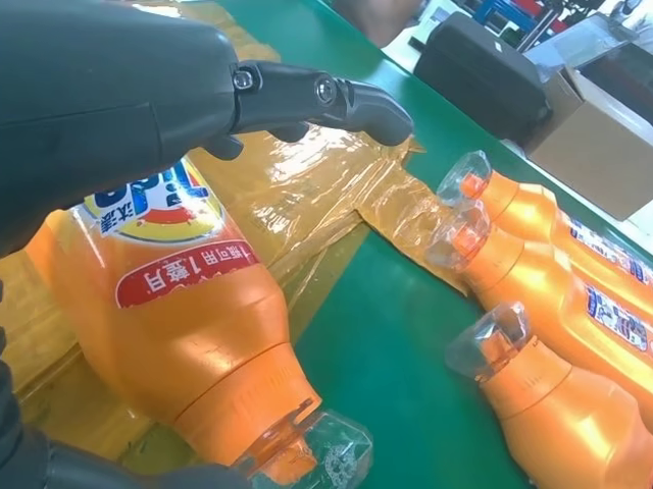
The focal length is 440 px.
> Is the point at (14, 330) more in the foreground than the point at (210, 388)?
no
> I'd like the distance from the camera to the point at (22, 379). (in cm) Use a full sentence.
Relative to the camera, the point at (22, 379) sits at a depth of 17.1 centimeters.
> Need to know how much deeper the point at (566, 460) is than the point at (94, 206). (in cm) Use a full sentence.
The depth gap between the point at (94, 206) and the farther point at (566, 460) is 7.9 centimeters.
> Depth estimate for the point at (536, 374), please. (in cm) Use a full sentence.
The depth of the point at (536, 374) is 26.0 centimeters.
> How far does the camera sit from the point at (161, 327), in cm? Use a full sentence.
The point at (161, 327) is at a depth of 14.7 centimeters.
